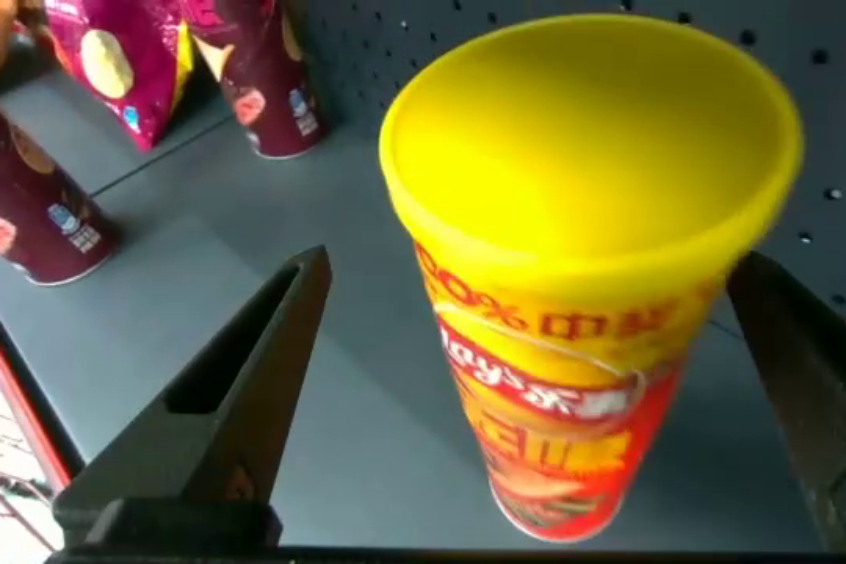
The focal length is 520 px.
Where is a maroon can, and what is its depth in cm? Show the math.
Position in the image: (242, 30)
Edge pixels: (221, 86), (300, 47)
Apparent size = √((300 − 221)² + (86 − 47)²) = 88 px
Actual size ≈ 6.3 cm
Distance = focal length × actual size / apparent size = 520 × 6.3 / 88 = 37.2 cm
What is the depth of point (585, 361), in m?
0.09
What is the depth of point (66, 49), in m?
0.43
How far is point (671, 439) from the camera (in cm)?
26.5
